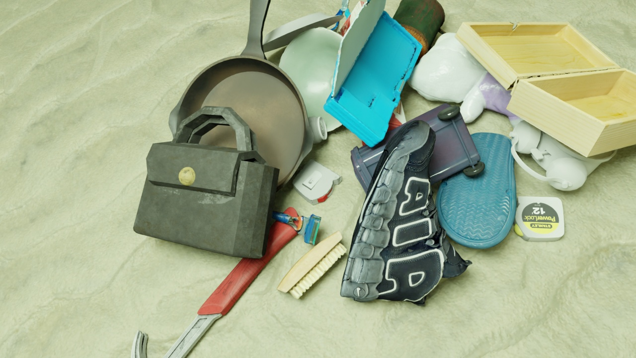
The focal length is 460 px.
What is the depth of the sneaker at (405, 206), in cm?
56.9
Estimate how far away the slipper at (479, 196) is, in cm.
65.0
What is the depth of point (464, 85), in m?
0.68
